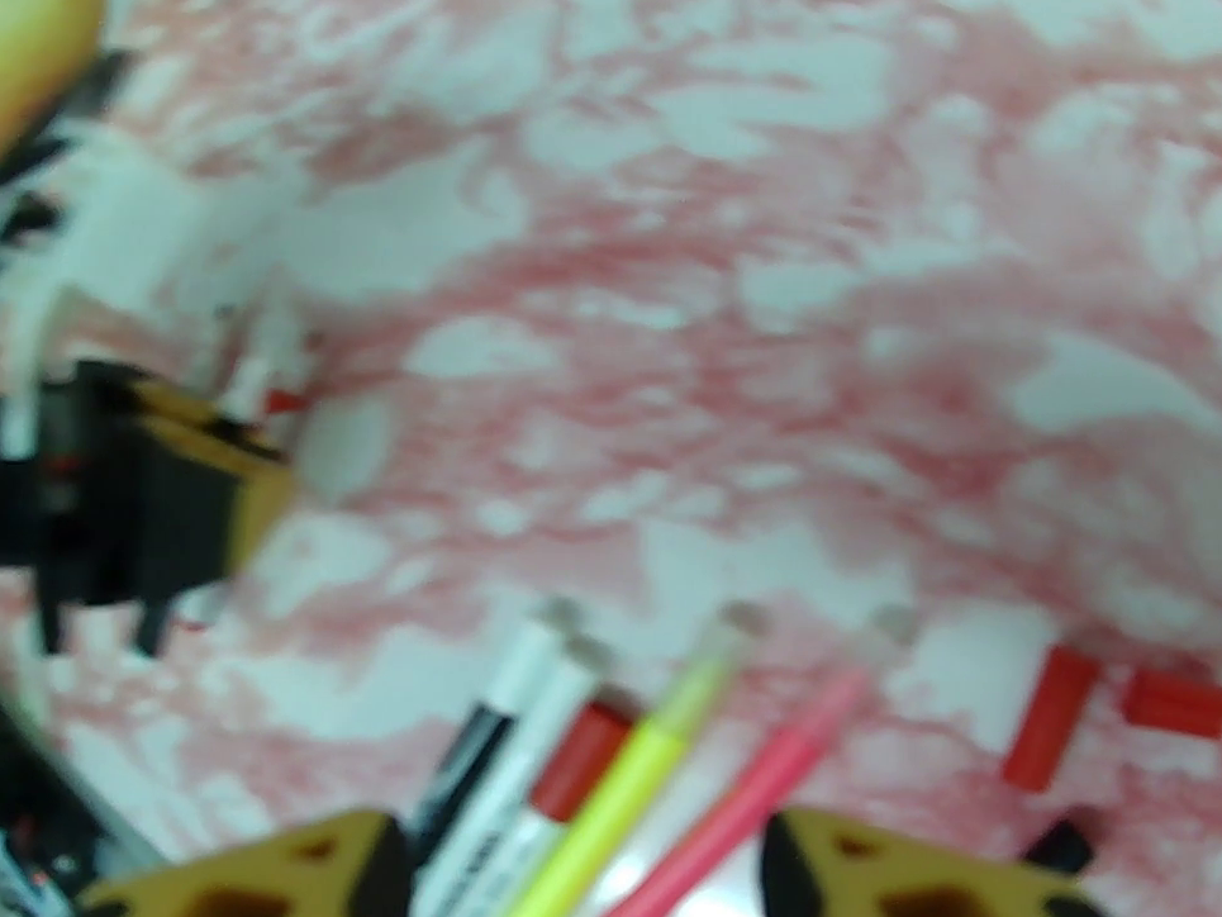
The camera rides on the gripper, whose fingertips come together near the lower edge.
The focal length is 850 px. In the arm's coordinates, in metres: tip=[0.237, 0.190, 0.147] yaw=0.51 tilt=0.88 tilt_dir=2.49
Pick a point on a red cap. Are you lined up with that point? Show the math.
Red cap: pixel (593, 742)
Where the gripper would land if lowered vertically: (830, 762)
Gap right in the picture ~ -0.068 m
Gap up in the picture ~ 0.008 m
Picture right, in the arm's axes = (cos(yaw), sin(yaw)) = (cos(0.51), sin(0.51)) = (0.873, 0.488)
Picture up, in the arm's axes = (-sin(yaw), cos(yaw)) = (-0.488, 0.873)
Move = gap right * picture right + gap up * picture up = -0.068 * (0.873, 0.488) + 0.008 * (-0.488, 0.873) = (-0.063, -0.026) m
Target = tip + move = (0.237, 0.190) + (-0.063, -0.026) = (0.174, 0.164) m
Distance to move = sqrt((-0.063)**2 + (-0.026)**2) = 0.068 m
Lined up (within 0.02 m)? 0.068 >= 0.02, so no
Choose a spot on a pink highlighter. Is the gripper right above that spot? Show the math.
Pink highlighter: pixel (795, 746)
Where the gripper would land if lowered vertically: (830, 762)
Gap right in the picture ~ -0.008 m
Gap up in the picture ~ 0.006 m
Picture right, in the arm's axes = (cos(yaw), sin(yaw)) = (cos(0.51), sin(0.51)) = (0.873, 0.488)
Picture up, in the arm's axes = (-sin(yaw), cos(yaw)) = (-0.488, 0.873)
Move = gap right * picture right + gap up * picture up = -0.008 * (0.873, 0.488) + 0.006 * (-0.488, 0.873) = (-0.010, 0.001) m
Target = tip + move = (0.237, 0.190) + (-0.010, 0.001) = (0.227, 0.191) m
Distance to move = sqrt((-0.010)**2 + 0.001**2) = 0.010 m
Lined up (within 0.02 m)? 0.010 < 0.02, so yes
